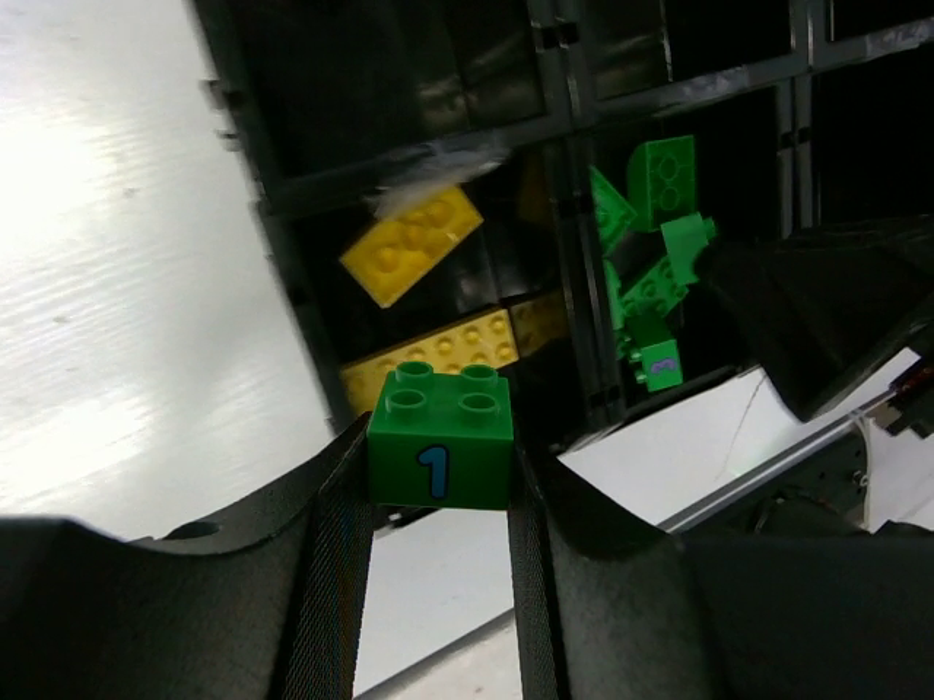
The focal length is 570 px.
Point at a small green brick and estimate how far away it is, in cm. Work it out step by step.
Pixel: (653, 349)
Edge pixels: (645, 314), (661, 390)
Size in the image = √((661 - 645)² + (390 - 314)²) = 78 px
Actual size ≈ 4.4 cm
Distance from the camera = focal length · actual size / size in the image = 570 · 4.4 / 78 = 32.2 cm
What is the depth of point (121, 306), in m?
0.252
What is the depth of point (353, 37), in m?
0.253
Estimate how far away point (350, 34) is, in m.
0.252
